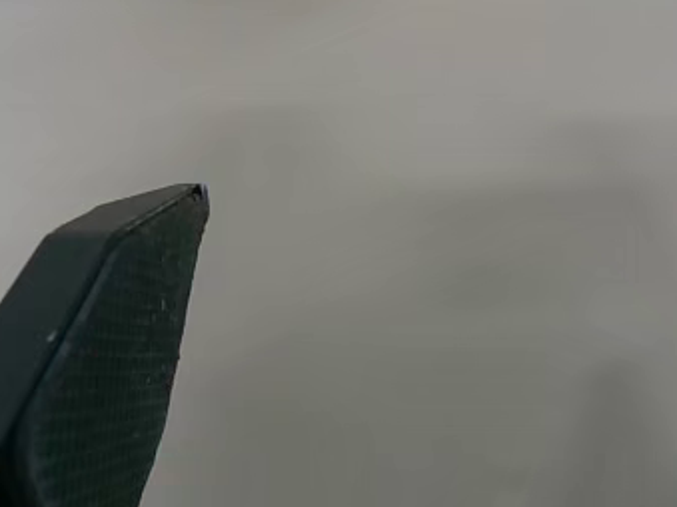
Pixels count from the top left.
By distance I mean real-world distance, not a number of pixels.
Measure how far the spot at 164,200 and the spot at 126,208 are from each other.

The distance from the spot at 164,200 to the spot at 126,208 is 5mm.

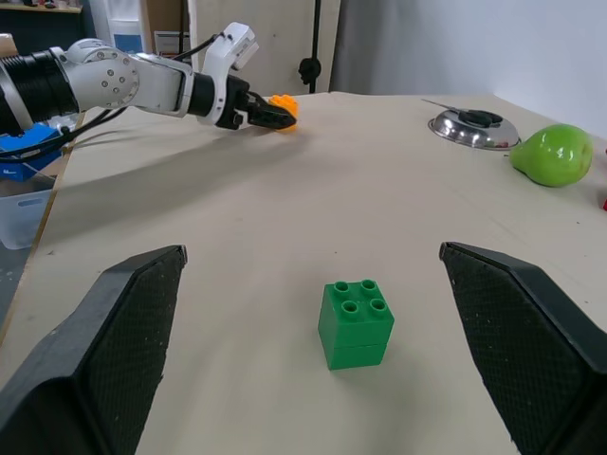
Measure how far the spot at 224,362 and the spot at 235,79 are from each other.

The distance from the spot at 224,362 to the spot at 235,79 is 346mm.

